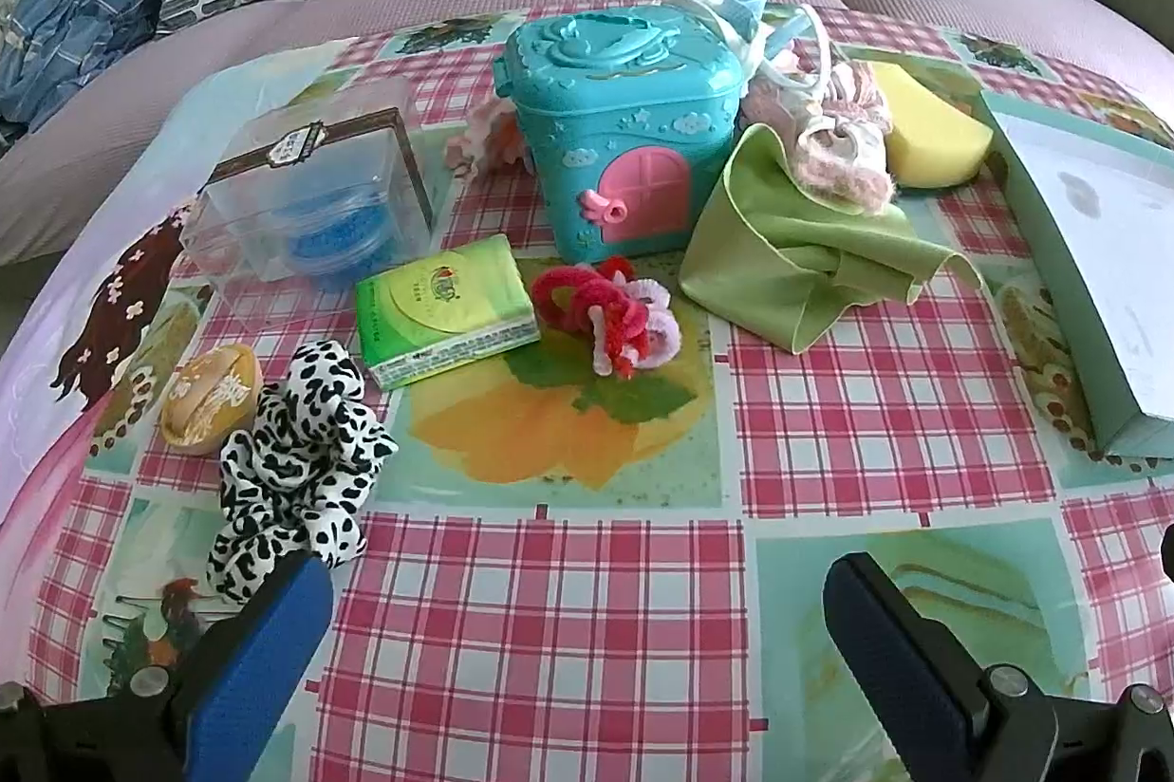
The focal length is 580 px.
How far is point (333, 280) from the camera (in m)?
0.242
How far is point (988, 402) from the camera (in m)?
0.181
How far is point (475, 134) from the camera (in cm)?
28.3
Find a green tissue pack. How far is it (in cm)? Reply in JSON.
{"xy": [447, 309], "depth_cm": 20.4}
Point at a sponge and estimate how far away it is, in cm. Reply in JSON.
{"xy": [938, 147], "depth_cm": 22.5}
